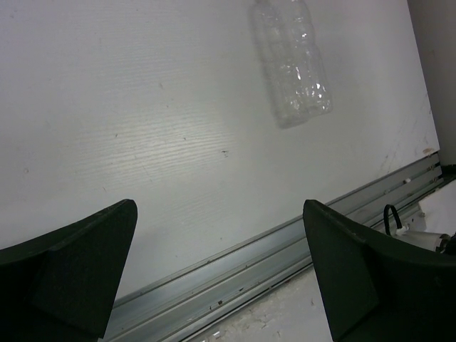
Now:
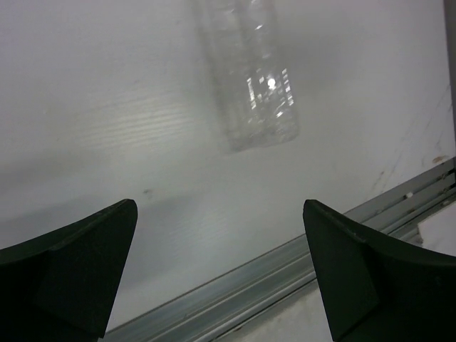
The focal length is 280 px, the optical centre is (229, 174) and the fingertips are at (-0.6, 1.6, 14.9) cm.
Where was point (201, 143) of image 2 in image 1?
[259, 119]
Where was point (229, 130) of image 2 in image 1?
[278, 111]
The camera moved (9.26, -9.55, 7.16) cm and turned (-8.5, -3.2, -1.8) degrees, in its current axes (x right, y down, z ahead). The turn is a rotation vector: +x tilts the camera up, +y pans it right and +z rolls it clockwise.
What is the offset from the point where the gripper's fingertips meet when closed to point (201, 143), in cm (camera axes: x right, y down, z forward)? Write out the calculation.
Match in image 1: (259, 119)
Lens distortion: small
With the camera's turn undone = (259, 119) rotated by (8.5, 3.2, 1.8) degrees = (279, 75)
Parallax in x = 279 - 201 = 78 px
Pixels from centre = 279 - 229 = 50 px
Depth = (focal length * move right - pixels from centre * move ahead) / parallax = (280 * 9.26 - 50 * 7.16) / 78 = (2592.8 - 358) / 78 = 2234.8 / 78 = 28.7 cm
Right of the camera = (x - centre x) * depth / focal length = (201 - 229) * 28.7 / 280 = -2.9 cm
Down from the camera = (y - centre y) * depth / focal length = (143 - 174) * 28.7 / 280 = -3.2 cm
From the fingertips = (right, down, depth) - fingertips = (-2.9, -3.2, 28.7) - (-0.6, 1.6, 14.9) = (-2.3, -4.8, 13.8) cm
Between the fingers? no
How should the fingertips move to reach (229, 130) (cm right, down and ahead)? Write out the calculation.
Match in image 1: (278, 111)
Lens distortion: small
With the camera's turn undone = (278, 111) rotated by (8.5, 3.2, 1.8) degrees = (300, 66)
Parallax in x = 300 - 229 = 71 px
Pixels from centre = 300 - 229 = 71 px
Depth = (focal length * move right - pixels from centre * move ahead) / parallax = (280 * 9.26 - 71 * 7.16) / 71 = (2592.8 - 508.36) / 71 = 2084.44 / 71 = 29.4 cm
Right of the camera = (x - centre x) * depth / focal length = (229 - 229) * 29.4 / 280 = 0.0 cm
Down from the camera = (y - centre y) * depth / focal length = (130 - 174) * 29.4 / 280 = -4.6 cm
From the fingertips = (right, down, depth) - fingertips = (0.0, -4.6, 29.4) - (-0.6, 1.6, 14.9) = (0.6, -6.2, 14.5) cm
Between the fingers? no
